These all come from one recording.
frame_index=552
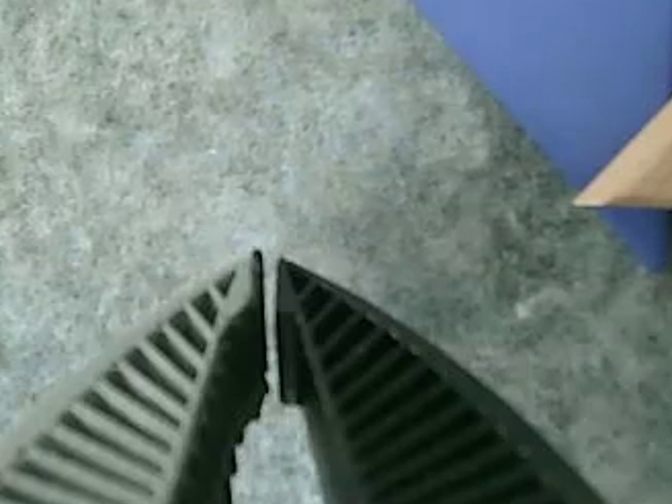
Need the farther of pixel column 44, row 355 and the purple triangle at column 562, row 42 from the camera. pixel column 44, row 355
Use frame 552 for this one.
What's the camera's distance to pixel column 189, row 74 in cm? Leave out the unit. 14.3
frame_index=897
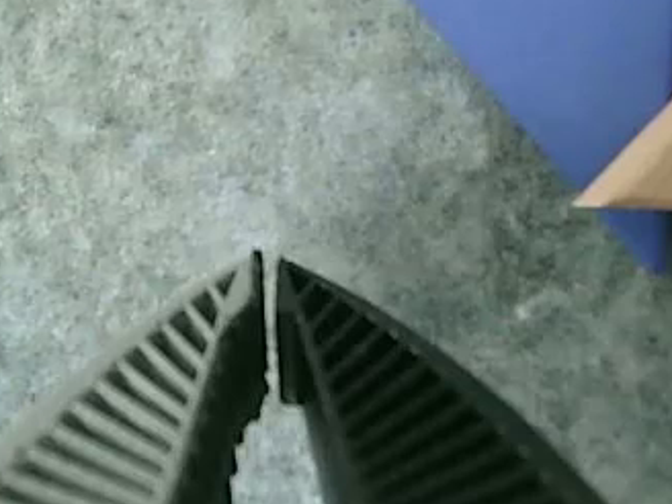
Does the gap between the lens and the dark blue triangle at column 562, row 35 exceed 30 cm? No.
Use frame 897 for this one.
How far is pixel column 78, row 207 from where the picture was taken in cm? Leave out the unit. 14.8
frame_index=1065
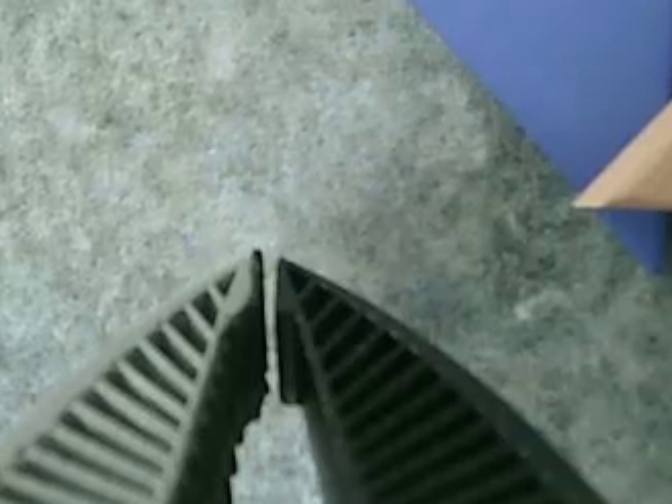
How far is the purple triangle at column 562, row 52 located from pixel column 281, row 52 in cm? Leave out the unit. 4.2
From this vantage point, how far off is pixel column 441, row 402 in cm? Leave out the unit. 10.0
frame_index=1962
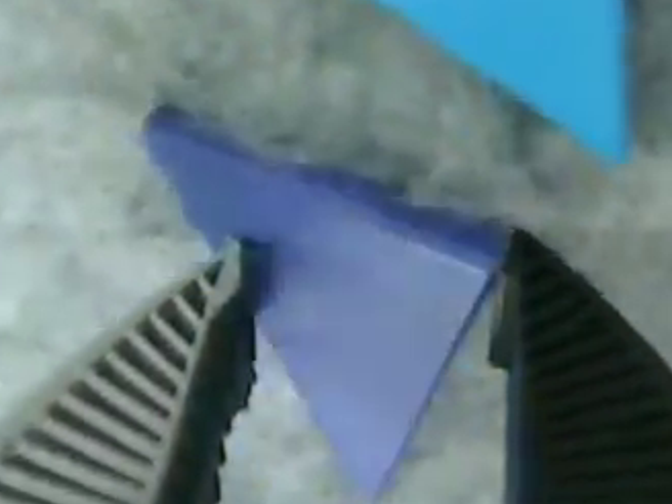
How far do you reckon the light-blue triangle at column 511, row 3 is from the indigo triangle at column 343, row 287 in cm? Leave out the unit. 4.0
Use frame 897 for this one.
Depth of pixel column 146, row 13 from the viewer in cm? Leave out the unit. 14.5
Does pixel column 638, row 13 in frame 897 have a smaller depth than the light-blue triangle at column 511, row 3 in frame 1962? No.
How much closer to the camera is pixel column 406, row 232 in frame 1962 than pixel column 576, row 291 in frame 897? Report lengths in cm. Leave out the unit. 2.4
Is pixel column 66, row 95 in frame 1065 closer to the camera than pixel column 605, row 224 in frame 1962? No.
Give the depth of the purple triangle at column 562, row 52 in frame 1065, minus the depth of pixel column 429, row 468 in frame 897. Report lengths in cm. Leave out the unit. 3.3
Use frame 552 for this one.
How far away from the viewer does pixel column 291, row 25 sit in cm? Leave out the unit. 13.9
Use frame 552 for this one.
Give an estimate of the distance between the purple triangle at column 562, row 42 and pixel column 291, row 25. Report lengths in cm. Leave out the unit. 4.1
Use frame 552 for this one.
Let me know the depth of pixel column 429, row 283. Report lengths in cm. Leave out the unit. 13.5
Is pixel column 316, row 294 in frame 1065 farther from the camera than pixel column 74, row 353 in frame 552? No.
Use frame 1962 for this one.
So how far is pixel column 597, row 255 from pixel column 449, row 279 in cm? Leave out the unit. 2.3
